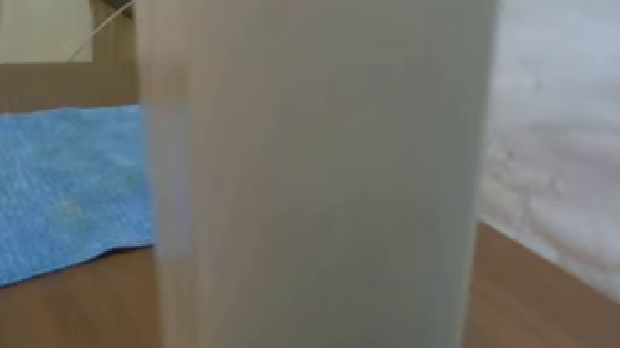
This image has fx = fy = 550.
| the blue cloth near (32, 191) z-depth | 48.2 cm |
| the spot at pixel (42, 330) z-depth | 34.7 cm |
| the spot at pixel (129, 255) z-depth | 43.2 cm |
